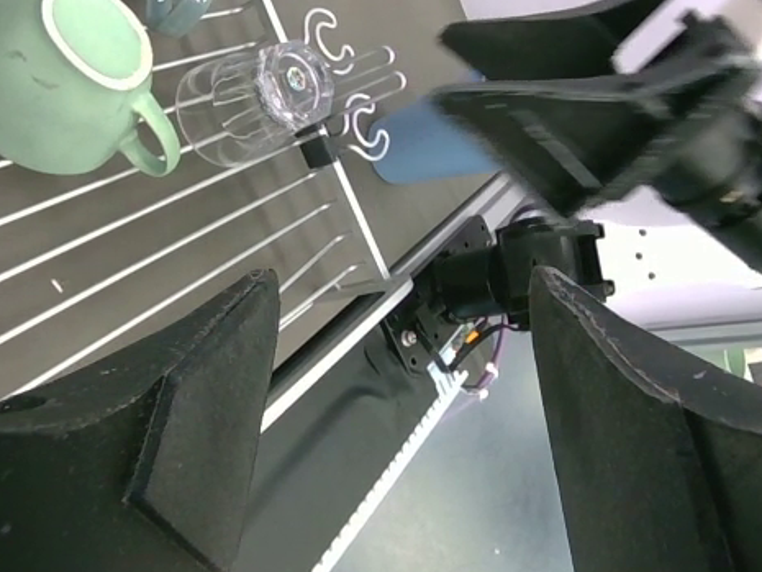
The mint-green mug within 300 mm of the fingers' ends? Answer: yes
